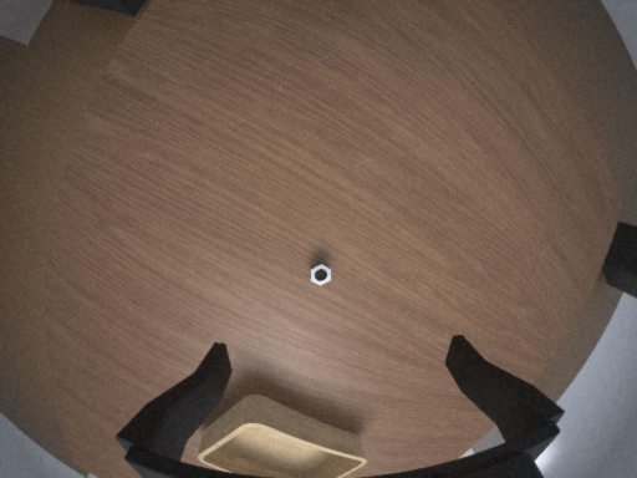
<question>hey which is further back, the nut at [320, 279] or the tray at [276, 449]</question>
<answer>That would be the tray.</answer>
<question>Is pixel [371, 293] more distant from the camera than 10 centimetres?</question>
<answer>Yes.</answer>
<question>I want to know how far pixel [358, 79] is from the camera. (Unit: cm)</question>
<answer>About 18.1 centimetres.</answer>
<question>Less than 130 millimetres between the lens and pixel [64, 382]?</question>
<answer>No.</answer>
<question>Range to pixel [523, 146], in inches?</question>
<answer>About 8.4 inches from the camera.</answer>
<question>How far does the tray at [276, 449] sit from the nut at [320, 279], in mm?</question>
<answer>Estimated: 260 millimetres.</answer>
